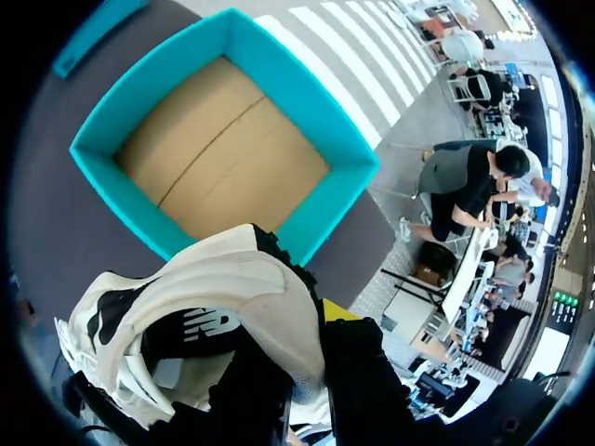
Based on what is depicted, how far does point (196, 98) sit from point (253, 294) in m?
0.36

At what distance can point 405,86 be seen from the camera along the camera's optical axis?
4.972 ft

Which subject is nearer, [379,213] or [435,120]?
[379,213]

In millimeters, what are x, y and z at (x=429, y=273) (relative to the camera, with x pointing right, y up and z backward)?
(1297, -492, -1825)

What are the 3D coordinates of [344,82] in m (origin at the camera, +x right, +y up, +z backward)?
(0.265, 1.147, -1.203)

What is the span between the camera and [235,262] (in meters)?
0.09

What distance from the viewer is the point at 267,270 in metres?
0.09

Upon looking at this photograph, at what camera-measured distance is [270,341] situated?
0.07 metres

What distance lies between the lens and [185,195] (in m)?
0.29

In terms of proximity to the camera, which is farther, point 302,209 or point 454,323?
point 454,323

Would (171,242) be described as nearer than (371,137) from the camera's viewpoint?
Yes

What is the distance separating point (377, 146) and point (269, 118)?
1.41m

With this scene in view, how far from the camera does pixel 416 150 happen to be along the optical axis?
1.72 m

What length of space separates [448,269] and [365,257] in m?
1.83

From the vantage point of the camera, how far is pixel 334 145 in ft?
1.07

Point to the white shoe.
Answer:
[200, 315]

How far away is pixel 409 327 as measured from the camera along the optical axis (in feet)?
5.24

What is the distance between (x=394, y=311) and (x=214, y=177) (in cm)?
211.4
